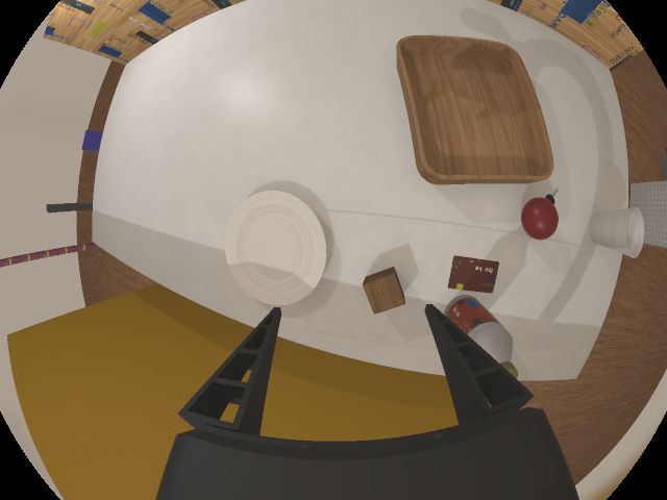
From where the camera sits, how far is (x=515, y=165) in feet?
0.918

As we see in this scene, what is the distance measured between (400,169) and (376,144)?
2.19 inches

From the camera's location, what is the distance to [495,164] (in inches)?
11.40

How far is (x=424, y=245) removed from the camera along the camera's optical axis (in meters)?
0.337

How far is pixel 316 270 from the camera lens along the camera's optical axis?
367mm

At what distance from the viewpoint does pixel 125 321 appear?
0.673 meters

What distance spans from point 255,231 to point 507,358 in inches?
16.52

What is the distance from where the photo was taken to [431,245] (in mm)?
335

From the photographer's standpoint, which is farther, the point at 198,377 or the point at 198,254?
the point at 198,377

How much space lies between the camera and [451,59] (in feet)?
0.897

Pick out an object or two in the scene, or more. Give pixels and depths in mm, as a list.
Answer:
- bin (472,111): 285 mm
- card (473,274): 323 mm
- plate (275,248): 392 mm
- ball (539,218): 234 mm
- bottle (483,328): 219 mm
- cube (384,291): 313 mm

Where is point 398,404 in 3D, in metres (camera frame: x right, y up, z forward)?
(0.215, -0.510, 0.620)

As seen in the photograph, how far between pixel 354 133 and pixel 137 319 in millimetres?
1094

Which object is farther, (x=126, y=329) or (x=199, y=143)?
(x=126, y=329)

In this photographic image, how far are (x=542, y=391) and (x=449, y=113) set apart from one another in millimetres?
1721

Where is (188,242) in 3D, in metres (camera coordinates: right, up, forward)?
(-0.331, 0.018, 0.452)

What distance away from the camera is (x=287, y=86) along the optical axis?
353 mm
